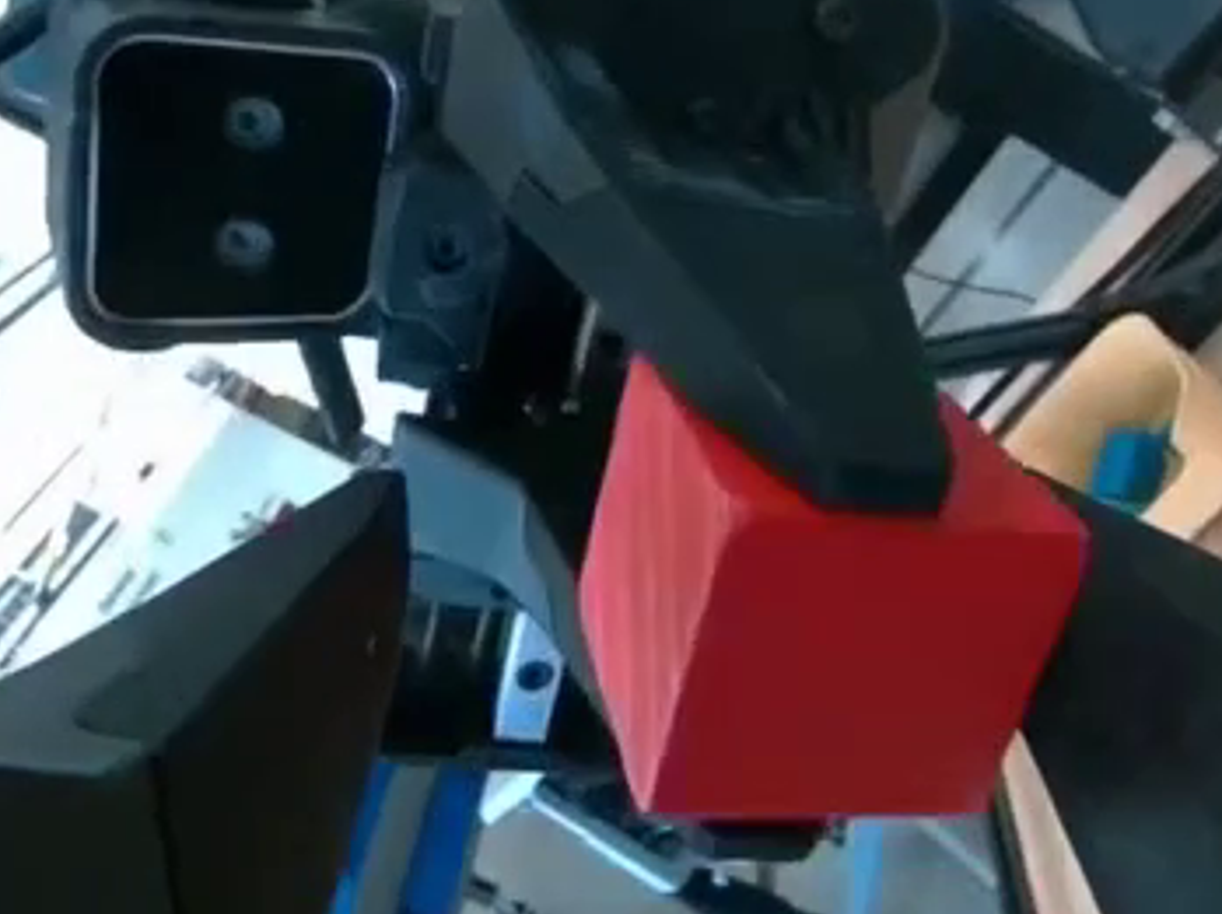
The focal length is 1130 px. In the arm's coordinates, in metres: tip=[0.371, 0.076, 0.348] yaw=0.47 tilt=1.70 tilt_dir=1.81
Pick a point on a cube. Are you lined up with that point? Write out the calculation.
Cube: at (821, 618)
Spot straight below the gripper: (696, 523)
Offset right in the picture ≈ 0.004 m
Offset up in the picture ≈ -0.026 m
Picture right, in the arm's axes = (cos(yaw), sin(yaw)) = (cos(0.47), sin(0.47)) = (0.892, 0.453)
Picture up, in the arm's axes = (-sin(yaw), cos(yaw)) = (-0.453, 0.892)
Move = offset right × picture right + offset up × picture up = 0.004 × (0.892, 0.453) + (-0.026) × (-0.453, 0.892) = (0.015, -0.021) m
Target = tip + move = (0.371, 0.076) + (0.015, -0.021) = (0.386, 0.055) m
Length of the move = √(0.015² + (-0.021)²) = 0.026 m
Lined up (within 0.02 m)? 0.026 ≥ 0.02, so no
